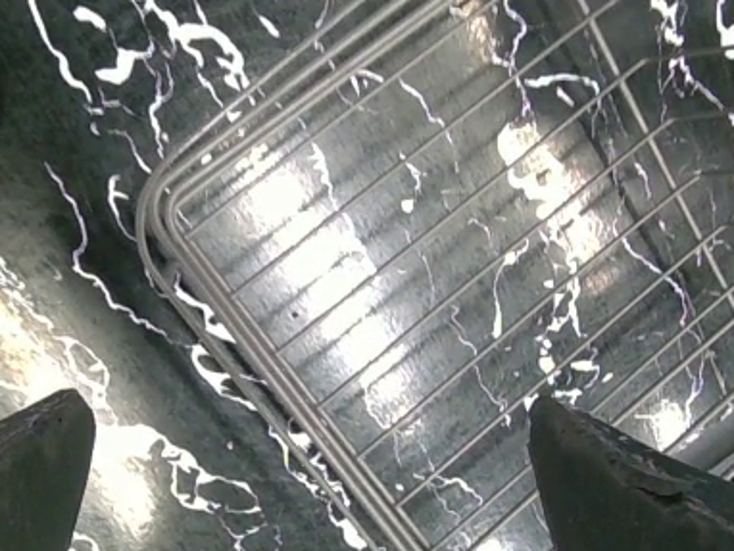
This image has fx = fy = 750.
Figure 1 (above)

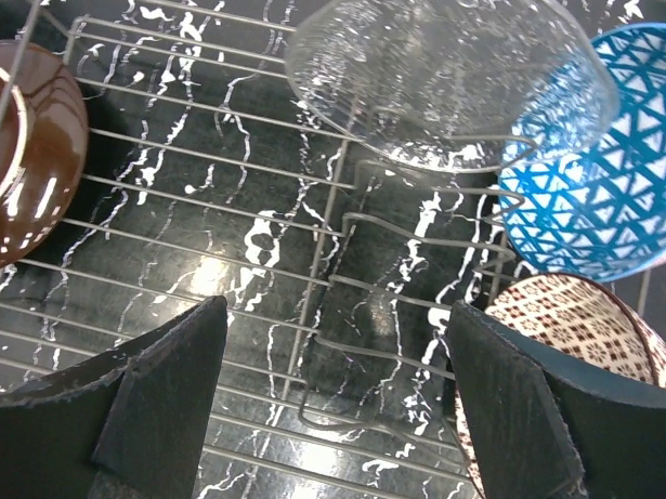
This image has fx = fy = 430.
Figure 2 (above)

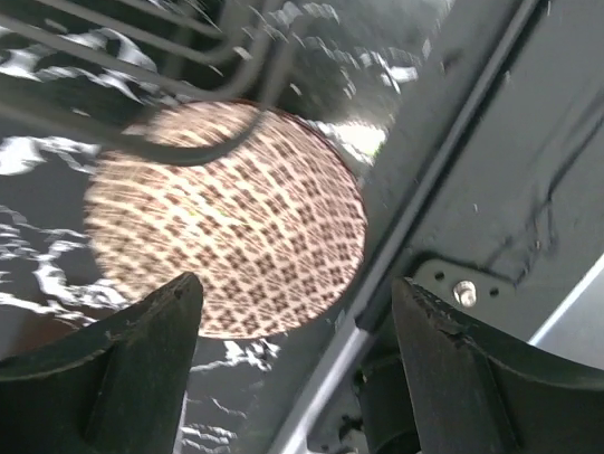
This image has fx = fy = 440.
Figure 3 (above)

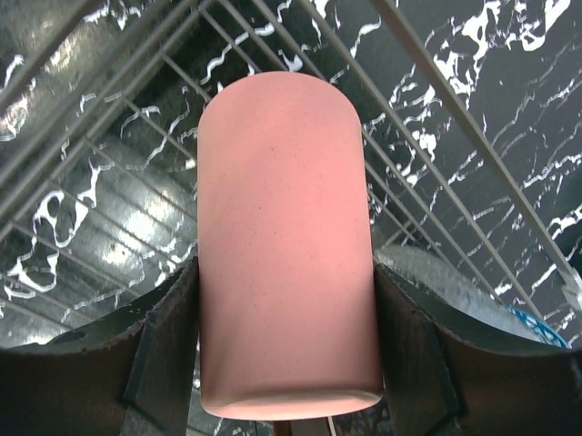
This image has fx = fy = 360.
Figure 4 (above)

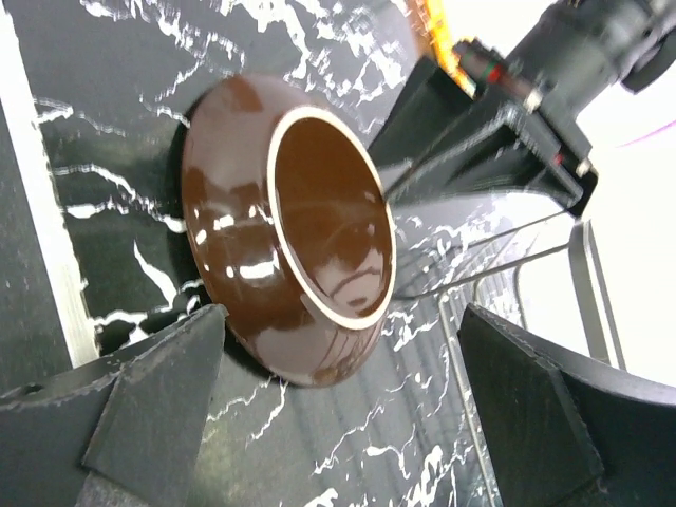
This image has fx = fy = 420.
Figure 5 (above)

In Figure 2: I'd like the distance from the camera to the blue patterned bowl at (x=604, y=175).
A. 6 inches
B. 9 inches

B

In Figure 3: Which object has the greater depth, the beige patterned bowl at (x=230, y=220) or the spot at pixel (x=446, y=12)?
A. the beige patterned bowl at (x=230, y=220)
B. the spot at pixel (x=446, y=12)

A

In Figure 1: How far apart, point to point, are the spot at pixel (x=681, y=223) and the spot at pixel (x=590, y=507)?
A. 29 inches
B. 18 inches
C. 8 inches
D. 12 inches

D

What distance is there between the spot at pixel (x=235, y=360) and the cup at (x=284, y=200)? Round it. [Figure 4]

2 inches.

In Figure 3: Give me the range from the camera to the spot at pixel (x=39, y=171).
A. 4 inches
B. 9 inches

B

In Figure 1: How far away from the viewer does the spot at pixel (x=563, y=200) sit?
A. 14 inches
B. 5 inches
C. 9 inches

A

